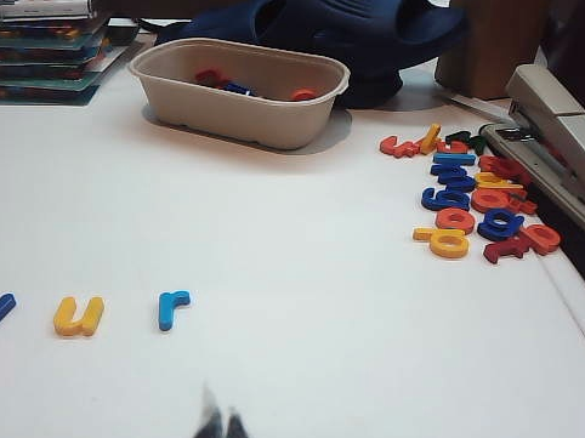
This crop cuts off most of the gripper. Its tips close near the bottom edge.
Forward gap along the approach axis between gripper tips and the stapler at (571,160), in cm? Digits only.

28.5

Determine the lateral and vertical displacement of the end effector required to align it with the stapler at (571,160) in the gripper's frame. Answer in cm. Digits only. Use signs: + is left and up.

[-20.7, -8.8]

